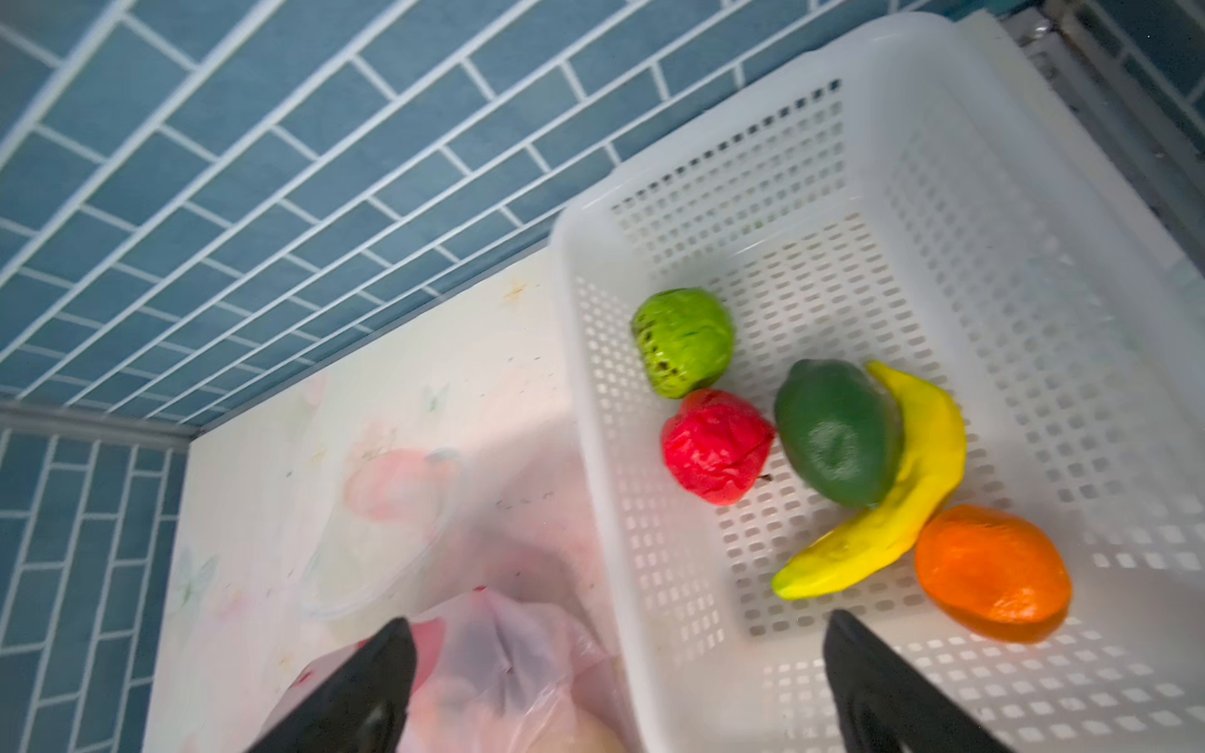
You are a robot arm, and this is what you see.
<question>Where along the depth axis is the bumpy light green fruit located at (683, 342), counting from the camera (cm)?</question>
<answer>29.0</answer>
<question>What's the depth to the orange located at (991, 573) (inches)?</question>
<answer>8.2</answer>
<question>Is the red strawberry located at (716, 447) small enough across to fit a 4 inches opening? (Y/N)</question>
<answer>Y</answer>
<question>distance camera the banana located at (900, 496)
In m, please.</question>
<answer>0.248</answer>
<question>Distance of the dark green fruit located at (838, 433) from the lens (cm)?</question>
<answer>24.3</answer>
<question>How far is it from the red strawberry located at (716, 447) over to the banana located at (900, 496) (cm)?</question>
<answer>10.7</answer>
